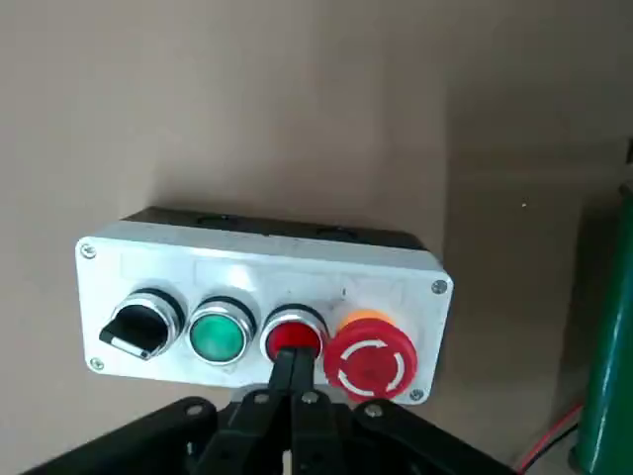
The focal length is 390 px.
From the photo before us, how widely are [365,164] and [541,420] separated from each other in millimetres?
218

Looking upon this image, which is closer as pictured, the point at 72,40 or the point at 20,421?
the point at 72,40

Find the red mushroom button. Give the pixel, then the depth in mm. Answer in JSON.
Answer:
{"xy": [370, 358], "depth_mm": 157}

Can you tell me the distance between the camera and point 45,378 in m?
0.27

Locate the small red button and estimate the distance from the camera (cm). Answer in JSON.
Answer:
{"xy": [294, 334], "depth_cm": 16.4}

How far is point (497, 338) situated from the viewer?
25.0 cm

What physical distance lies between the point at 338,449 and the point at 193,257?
113mm

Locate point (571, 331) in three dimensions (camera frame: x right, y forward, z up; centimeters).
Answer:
(16.4, 24.6, -5.7)

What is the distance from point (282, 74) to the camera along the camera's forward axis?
20.8 centimetres

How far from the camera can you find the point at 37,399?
0.27 metres

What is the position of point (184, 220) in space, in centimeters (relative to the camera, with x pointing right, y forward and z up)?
(-7.5, 21.6, 1.3)

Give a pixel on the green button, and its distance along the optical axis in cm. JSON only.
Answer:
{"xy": [217, 334], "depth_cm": 16.5}

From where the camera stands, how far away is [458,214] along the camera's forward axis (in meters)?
0.23

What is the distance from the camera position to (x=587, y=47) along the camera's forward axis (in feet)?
0.66

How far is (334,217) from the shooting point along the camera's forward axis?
9.01 inches

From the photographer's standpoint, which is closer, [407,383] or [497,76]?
[407,383]

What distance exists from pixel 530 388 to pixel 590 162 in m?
0.15

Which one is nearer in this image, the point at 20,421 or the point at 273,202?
the point at 273,202

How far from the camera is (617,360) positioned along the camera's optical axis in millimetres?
184

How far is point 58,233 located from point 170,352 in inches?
4.81
